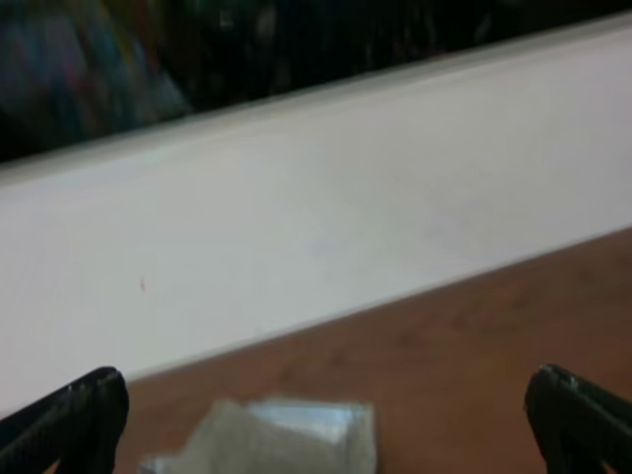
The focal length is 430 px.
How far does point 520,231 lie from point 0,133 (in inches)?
32.08

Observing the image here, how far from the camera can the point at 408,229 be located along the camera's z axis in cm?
70.5

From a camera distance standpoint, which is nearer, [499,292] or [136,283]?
[136,283]

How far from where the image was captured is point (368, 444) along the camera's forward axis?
45.1cm

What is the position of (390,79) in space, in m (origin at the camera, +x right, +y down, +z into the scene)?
(0.107, -0.225, 0.607)

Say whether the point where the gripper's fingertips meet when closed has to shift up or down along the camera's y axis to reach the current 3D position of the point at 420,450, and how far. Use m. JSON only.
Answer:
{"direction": "down", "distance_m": 0.226}

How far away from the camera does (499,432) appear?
20.06 inches

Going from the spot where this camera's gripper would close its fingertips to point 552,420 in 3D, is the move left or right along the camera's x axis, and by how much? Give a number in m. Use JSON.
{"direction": "right", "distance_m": 0.046}

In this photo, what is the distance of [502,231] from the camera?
2.435 feet

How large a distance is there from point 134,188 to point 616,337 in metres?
0.709

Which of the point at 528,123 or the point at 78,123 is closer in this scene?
the point at 78,123

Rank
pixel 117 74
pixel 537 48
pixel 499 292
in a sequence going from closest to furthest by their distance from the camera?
pixel 117 74, pixel 537 48, pixel 499 292

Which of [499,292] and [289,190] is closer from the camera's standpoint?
[289,190]

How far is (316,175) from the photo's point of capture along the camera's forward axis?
2.086 ft

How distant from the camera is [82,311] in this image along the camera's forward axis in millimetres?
660

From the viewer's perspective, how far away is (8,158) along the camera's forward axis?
1.938ft

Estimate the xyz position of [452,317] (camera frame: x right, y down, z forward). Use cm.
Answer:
(22.6, 13.4, 70.2)

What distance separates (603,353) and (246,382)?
52.0 centimetres

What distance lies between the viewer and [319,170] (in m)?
0.633

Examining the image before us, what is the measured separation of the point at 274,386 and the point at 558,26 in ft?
2.322

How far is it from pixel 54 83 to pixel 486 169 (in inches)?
25.02

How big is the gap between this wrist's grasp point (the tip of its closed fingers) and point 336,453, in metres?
0.417

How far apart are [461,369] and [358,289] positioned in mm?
214

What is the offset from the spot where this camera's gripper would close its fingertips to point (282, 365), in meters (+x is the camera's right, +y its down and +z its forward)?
(-0.056, 0.174, 0.598)

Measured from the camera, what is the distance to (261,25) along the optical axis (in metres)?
0.576

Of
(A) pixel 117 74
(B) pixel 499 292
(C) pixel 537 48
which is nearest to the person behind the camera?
(A) pixel 117 74

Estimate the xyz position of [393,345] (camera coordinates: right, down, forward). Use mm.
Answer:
(123, 173, 677)
